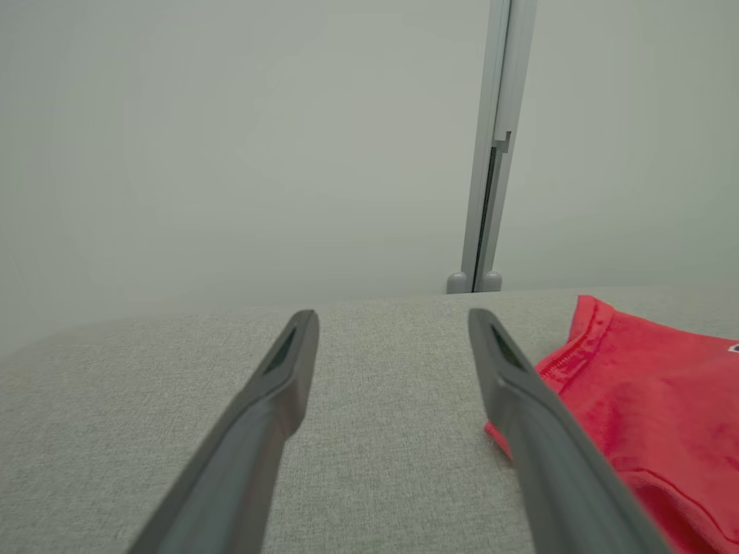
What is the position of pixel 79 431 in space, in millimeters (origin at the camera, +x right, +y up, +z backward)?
(-192, -102, -255)

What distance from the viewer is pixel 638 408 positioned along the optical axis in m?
0.184

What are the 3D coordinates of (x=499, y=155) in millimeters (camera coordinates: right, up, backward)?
(230, 213, -655)

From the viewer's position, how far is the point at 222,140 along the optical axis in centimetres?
62.0

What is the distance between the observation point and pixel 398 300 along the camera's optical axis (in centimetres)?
41.6

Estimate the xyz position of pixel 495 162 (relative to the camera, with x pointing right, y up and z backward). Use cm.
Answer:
(22.5, 20.3, -66.5)

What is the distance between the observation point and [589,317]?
25.8cm

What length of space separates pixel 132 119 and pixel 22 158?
0.187 meters

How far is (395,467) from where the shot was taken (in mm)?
212

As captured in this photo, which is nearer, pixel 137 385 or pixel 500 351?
pixel 500 351

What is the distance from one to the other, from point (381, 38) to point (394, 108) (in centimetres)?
9.6

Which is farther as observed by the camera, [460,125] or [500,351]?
[460,125]

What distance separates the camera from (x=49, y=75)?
0.565 metres

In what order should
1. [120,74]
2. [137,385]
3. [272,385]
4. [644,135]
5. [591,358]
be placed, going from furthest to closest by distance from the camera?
1. [644,135]
2. [120,74]
3. [137,385]
4. [591,358]
5. [272,385]

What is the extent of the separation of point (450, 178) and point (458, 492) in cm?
56.2

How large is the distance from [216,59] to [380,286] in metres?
0.452

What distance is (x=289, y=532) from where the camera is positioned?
18.3 cm

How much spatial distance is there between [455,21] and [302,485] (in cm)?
63.3

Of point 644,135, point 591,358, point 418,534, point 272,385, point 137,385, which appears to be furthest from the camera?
point 644,135

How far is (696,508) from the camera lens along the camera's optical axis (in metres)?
0.137

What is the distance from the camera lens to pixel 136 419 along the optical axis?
261mm

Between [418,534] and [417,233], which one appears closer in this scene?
[418,534]

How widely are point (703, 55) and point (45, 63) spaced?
1.022 meters
